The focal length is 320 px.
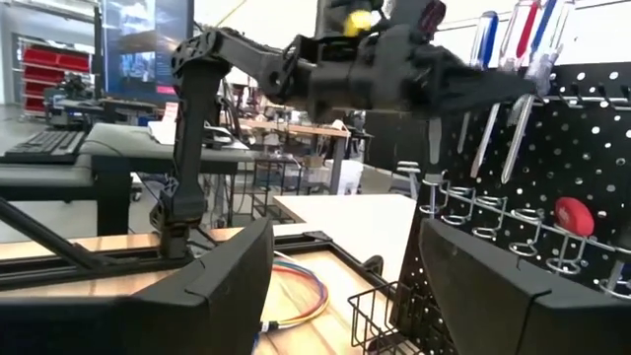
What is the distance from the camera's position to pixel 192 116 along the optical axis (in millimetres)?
550

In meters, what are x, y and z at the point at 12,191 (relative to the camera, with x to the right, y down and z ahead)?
(-0.703, 0.029, 0.719)

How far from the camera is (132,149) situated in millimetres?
852

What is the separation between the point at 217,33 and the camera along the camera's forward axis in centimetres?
48.1

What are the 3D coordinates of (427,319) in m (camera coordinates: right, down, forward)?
(0.156, 0.205, 0.461)

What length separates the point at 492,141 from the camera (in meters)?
0.376

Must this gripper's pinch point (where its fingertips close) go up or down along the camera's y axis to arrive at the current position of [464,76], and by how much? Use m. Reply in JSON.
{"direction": "up", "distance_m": 0.107}

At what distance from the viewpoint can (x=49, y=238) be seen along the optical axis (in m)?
0.508

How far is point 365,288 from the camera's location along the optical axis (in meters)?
0.666

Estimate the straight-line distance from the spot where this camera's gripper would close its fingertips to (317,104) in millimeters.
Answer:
267

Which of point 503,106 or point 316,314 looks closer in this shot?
point 503,106

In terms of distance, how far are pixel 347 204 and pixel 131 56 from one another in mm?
923

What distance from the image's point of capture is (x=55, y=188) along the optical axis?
2.498 ft

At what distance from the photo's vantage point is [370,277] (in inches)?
27.28

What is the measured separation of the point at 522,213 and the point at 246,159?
2.704 ft

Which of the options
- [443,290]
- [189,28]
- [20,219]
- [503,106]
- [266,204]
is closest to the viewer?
[443,290]

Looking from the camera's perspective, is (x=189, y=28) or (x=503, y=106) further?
(x=189, y=28)

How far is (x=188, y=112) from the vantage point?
0.545 m

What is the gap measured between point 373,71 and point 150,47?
88.6 cm

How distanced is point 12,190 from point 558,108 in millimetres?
1031

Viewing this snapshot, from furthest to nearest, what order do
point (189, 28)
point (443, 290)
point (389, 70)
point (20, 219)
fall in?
point (189, 28) > point (20, 219) > point (389, 70) > point (443, 290)

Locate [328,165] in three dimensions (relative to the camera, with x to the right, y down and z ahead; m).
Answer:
(0.093, -0.153, 3.505)

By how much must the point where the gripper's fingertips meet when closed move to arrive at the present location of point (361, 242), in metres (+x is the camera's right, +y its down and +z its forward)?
(0.108, 0.163, 0.812)

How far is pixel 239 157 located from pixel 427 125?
0.725 m

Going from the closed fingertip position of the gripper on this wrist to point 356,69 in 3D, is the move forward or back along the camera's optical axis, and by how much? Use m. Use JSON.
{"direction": "forward", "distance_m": 0.215}

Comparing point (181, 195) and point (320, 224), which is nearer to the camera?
point (181, 195)

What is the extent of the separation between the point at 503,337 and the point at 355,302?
1.899 feet
